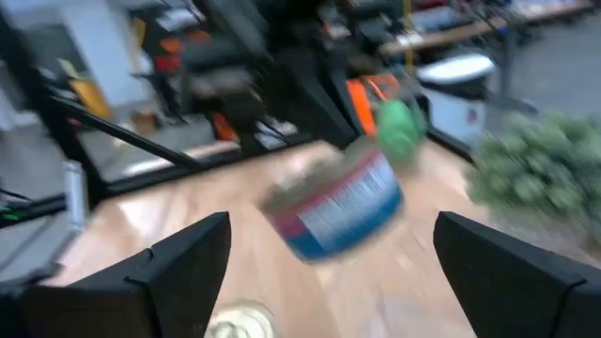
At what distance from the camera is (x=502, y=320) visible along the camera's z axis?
0.074 m

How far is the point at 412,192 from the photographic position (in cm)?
47.0

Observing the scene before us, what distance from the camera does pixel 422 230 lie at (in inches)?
15.47

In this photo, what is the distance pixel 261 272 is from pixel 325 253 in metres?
0.253

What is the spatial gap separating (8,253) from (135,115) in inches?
154.80

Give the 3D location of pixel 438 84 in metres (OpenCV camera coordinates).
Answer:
(0.857, -0.549, 1.905)

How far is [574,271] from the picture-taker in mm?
62

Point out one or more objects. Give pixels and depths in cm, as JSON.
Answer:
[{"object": "can", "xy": [334, 210], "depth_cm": 15.0}]

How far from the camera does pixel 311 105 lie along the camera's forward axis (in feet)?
0.684

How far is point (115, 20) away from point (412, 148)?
5.330 metres

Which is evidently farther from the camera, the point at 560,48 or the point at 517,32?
the point at 560,48

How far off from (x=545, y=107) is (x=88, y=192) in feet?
10.019

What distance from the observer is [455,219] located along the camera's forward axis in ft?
0.313

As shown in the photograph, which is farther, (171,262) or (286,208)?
(286,208)

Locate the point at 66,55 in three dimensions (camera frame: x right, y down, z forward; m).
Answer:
(-3.500, -1.725, 4.458)

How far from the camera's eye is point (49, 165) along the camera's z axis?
3192mm

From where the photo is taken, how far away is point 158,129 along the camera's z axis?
3.836 metres

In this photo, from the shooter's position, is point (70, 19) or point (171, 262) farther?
point (70, 19)
